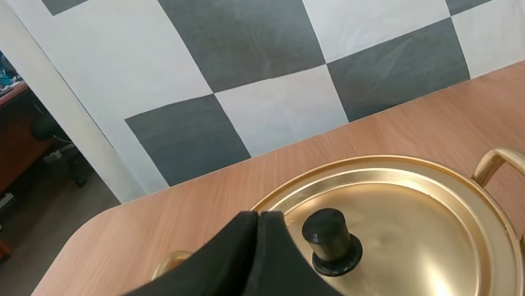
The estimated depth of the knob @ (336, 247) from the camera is 180 mm.
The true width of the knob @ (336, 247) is 22 mm.
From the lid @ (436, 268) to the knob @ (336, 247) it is 50 mm.
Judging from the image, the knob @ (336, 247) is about 33 mm long.
